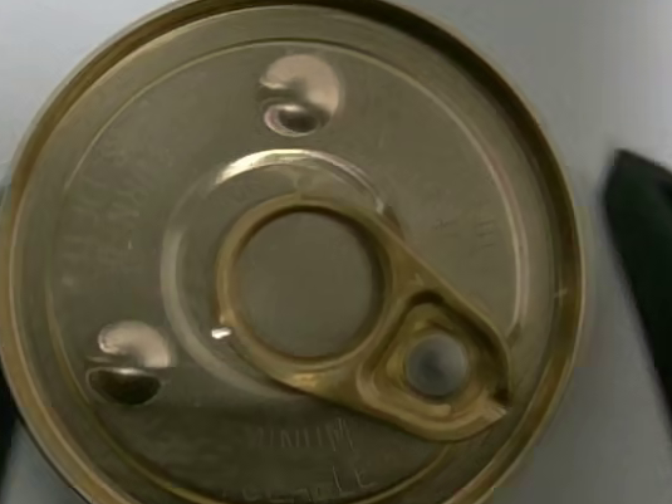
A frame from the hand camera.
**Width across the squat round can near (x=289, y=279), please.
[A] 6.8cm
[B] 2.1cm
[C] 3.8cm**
[A]

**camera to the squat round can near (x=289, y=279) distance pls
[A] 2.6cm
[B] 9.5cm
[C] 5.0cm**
[B]

